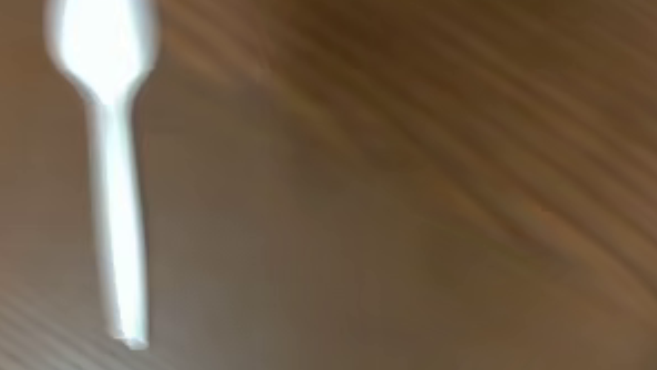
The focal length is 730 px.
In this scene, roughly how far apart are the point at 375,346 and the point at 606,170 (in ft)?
0.416

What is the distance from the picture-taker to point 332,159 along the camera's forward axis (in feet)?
1.025

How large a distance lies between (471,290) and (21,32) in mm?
222

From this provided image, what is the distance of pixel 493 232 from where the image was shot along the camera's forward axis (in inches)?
12.57

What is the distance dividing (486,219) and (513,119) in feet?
0.149

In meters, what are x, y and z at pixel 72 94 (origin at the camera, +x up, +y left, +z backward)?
(0.039, 0.109, -0.300)

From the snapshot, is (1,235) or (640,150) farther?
(640,150)

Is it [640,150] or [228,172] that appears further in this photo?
[640,150]

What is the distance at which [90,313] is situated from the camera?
296 millimetres

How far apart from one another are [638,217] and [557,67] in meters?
0.074

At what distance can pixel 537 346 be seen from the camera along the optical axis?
319 mm

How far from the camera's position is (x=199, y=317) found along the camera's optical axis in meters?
0.302

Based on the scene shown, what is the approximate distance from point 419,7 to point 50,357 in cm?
21.8

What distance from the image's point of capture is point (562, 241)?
32.3cm

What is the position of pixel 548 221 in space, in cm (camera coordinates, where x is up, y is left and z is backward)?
(-1.6, -9.4, -32.3)

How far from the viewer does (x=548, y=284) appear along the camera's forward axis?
321 millimetres

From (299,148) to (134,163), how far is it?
2.77 inches

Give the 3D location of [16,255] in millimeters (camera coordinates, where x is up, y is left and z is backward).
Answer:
(-29, 131, -293)

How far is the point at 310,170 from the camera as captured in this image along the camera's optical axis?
31.1 centimetres

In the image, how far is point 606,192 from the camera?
32.6 centimetres

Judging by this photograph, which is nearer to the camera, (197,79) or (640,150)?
(197,79)
